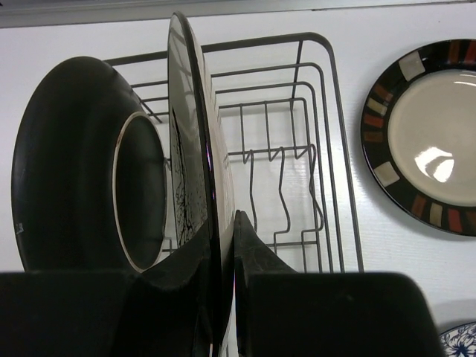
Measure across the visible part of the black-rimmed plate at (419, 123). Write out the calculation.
True size ≈ 19.8 cm
Opposite edges: (418, 48), (418, 219)
Size in pixels = 219 − 48 = 171 px
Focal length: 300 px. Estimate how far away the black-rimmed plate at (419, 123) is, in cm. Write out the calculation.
Distance = focal length × true size ÷ size in pixels = 300 × 19.8 ÷ 171 = 34.7 cm
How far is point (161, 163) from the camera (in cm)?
28.9
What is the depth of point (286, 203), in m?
0.351
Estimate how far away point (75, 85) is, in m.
0.184
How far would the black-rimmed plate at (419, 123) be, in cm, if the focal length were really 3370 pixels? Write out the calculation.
Distance = focal length × true size ÷ size in pixels = 3370 × 19.8 ÷ 171 = 390.2 cm
